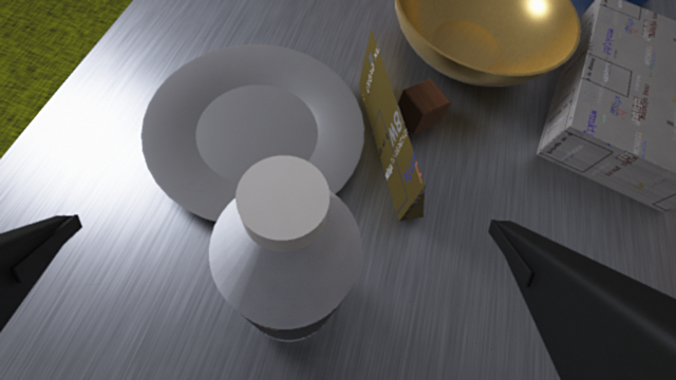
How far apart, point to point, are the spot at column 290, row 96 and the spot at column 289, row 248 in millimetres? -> 264
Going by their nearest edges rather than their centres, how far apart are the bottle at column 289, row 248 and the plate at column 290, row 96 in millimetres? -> 18
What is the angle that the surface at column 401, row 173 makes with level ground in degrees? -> 90
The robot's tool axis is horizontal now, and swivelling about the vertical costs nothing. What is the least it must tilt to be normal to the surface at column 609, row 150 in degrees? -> 1
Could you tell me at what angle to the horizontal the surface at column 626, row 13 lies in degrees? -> 0
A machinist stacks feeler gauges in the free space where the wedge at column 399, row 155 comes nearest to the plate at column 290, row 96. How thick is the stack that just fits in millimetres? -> 11
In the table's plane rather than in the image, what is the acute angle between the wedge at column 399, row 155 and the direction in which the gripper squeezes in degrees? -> 78
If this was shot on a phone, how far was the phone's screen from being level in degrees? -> 26
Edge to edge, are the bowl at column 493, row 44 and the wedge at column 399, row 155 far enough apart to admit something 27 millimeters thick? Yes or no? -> yes
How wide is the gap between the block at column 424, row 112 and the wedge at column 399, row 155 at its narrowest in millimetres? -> 7
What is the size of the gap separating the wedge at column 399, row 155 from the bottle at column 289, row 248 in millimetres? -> 75
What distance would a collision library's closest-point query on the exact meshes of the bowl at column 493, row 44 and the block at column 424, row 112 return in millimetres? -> 14
